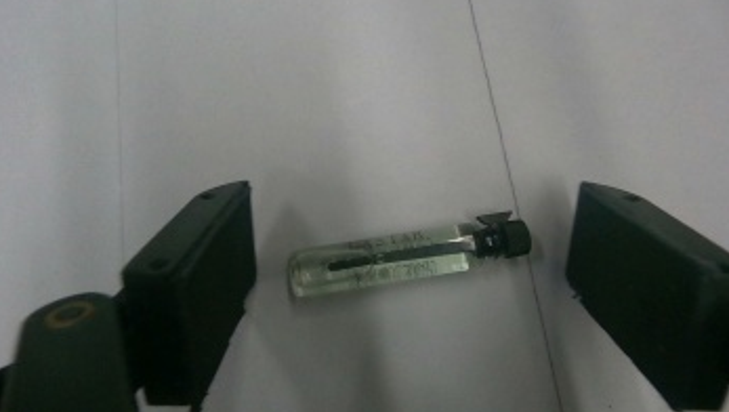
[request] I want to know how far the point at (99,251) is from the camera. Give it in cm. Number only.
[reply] 10.7
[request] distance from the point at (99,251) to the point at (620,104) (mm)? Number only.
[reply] 131
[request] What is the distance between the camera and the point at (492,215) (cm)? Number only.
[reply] 10.2
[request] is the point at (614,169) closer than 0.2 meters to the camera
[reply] Yes.
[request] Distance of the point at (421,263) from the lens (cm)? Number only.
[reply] 9.9
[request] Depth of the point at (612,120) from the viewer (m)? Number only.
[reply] 0.111
